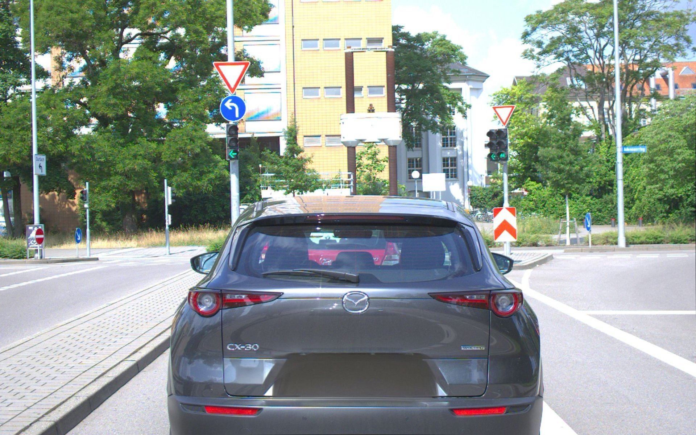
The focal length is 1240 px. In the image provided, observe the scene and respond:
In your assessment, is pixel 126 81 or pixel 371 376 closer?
pixel 371 376

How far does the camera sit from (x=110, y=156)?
64942 mm

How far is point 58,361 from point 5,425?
3.18 meters

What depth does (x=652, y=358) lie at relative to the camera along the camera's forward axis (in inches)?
473

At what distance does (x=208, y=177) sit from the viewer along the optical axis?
67.8 meters

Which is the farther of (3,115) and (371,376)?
(3,115)

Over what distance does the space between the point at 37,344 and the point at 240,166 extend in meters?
62.5

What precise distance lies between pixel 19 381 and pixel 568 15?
242 feet

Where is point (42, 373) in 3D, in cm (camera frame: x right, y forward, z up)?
(-246, 1005, -129)

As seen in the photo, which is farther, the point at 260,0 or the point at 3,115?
the point at 260,0

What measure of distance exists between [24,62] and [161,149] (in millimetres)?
8444

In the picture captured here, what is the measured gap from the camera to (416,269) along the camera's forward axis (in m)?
6.15

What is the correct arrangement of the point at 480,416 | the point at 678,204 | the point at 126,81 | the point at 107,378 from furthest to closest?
1. the point at 678,204
2. the point at 126,81
3. the point at 107,378
4. the point at 480,416

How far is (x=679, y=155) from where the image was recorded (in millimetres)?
59584

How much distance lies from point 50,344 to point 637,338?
638cm

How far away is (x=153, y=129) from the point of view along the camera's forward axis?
67.1m

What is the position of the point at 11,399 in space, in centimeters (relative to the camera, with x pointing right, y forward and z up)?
(-234, 870, -130)

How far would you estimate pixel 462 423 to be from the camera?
533cm

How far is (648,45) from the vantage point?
261ft

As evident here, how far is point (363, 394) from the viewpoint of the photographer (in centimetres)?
554

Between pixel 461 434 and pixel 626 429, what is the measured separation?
11.3ft

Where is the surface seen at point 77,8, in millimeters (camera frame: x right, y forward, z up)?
(-13871, 64181, 10482)

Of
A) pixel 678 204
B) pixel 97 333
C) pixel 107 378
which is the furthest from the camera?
pixel 678 204
